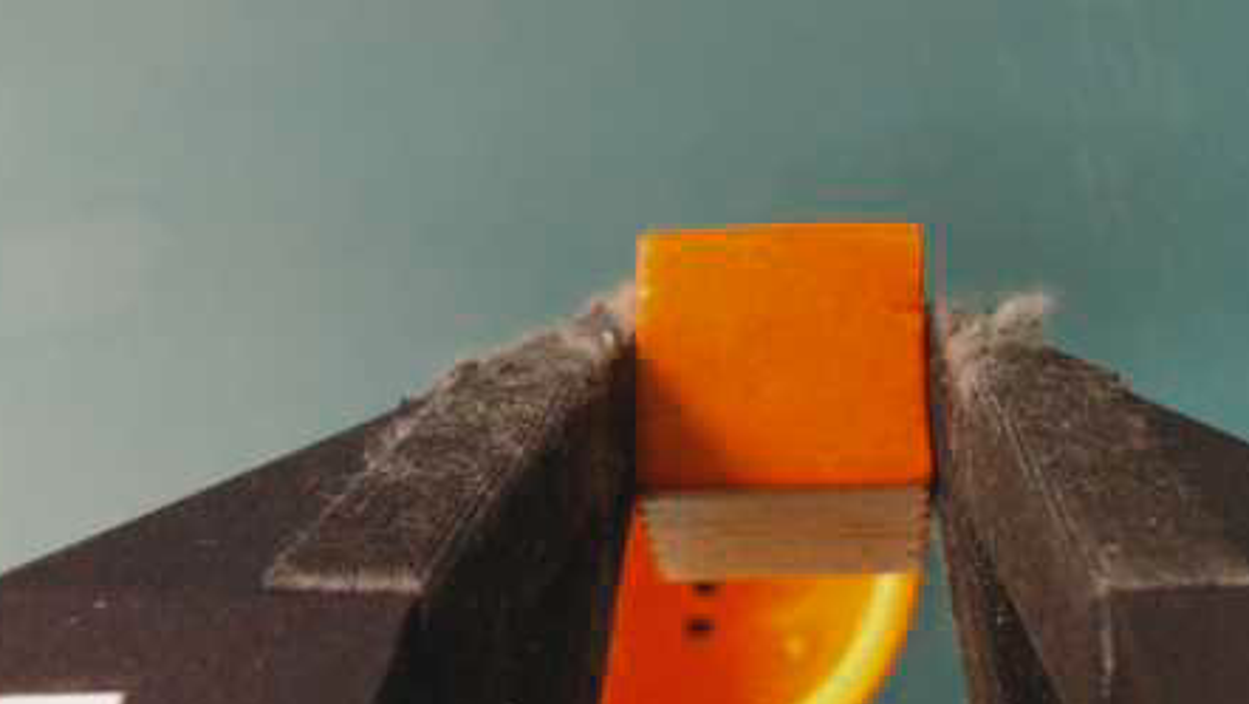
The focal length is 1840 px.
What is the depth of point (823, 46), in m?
0.308
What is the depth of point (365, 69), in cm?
30.7
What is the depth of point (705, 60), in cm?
30.8
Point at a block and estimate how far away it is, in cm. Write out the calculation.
Pixel: (781, 417)
Edges: (637, 406), (925, 395)
Size in pixels = sqrt((925 - 637)**2 + (406 - 395)**2) = 288 px
Physical size ~ 2.2 cm
Depth = focal length * physical size / size in pixels = 1840 * 2.2 / 288 = 14.1 cm
